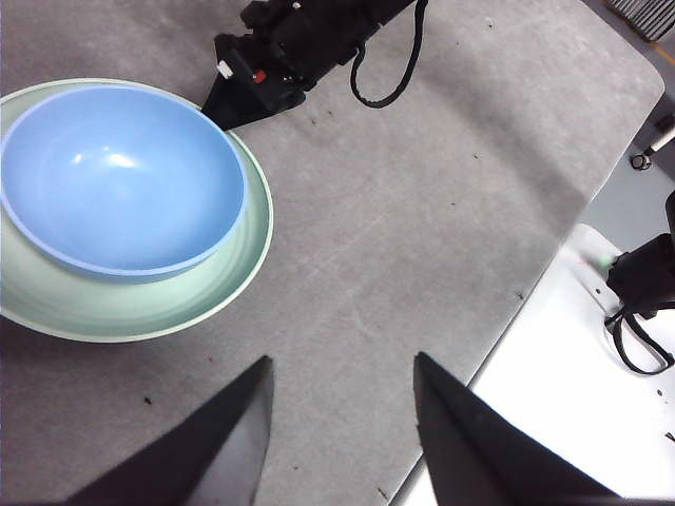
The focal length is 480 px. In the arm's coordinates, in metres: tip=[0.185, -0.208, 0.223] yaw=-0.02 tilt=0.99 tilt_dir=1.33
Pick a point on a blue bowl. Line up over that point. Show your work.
Blue bowl: pixel (124, 183)
Going straight down, the gripper lands at: (239, 489)
Gap right in the image ≈ -0.102 m
Gap up in the image ≈ 0.174 m
Image right, in the arm's axes = (cos(yaw), sin(yaw)) = (cos(-0.02), sin(-0.02)) = (1.000, -0.020)
Image up, in the arm's axes = (-sin(yaw), cos(yaw)) = (0.020, 1.000)
Move = gap right × image right + gap up × image up = -0.102 × (1.000, -0.020) + 0.174 × (0.020, 1.000) = (-0.099, 0.176) m
New position = tip + move = (0.185, -0.208) + (-0.099, 0.176) = (0.086, -0.032) m
Length of the move = √((-0.099)² + 0.176²) = 0.202 m
Lined up before the move (within 0.02 m)? 0.202 ≥ 0.02, so no
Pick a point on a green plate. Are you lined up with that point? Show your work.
Green plate: pixel (53, 300)
Going straight down, the gripper lands at: (239, 489)
Gap right in the image ≈ -0.118 m
Gap up in the image ≈ 0.085 m
Image right, in the arm's axes = (cos(yaw), sin(yaw)) = (cos(-0.02), sin(-0.02)) = (1.000, -0.020)
Image up, in the arm's axes = (-sin(yaw), cos(yaw)) = (0.020, 1.000)
Move = gap right × image right + gap up × image up = -0.118 × (1.000, -0.020) + 0.085 × (0.020, 1.000) = (-0.116, 0.087) m
New position = tip + move = (0.185, -0.208) + (-0.116, 0.087) = (0.069, -0.121) m
Length of the move = √((-0.116)² + 0.087²) = 0.145 m
Lined up (within 0.02 m)? 0.145 ≥ 0.02, so no
